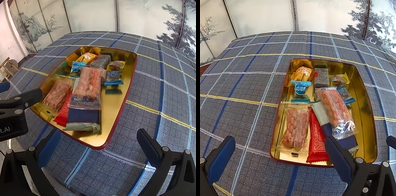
**Question:** Work out which of the painted folding screen seen at <262, 10> and the red packet seen at <316, 142> is closer to the camera. Reply in plain English.
**Answer:** The red packet, I think.

**Question:** Work out which of the spot at pixel <281, 30> and the spot at pixel <303, 115> is closer to the camera. Reply in plain English.
**Answer:** The spot at pixel <303, 115>, I think.

**Question:** Work out which of the spot at pixel <259, 136> and the spot at pixel <264, 172> is closer to the camera. Reply in plain English.
**Answer:** The spot at pixel <264, 172>, I think.

**Question:** Work out which of the gold tin tray seen at <366, 98> and the spot at pixel <265, 55> is closer to the camera. Reply in plain English.
**Answer:** The gold tin tray seen at <366, 98>, I think.

**Question:** how far is the painted folding screen seen at <262, 10> from the red packet seen at <316, 142> in real life
Reply in plain English.
**Answer:** Straight line: 82.7 cm.

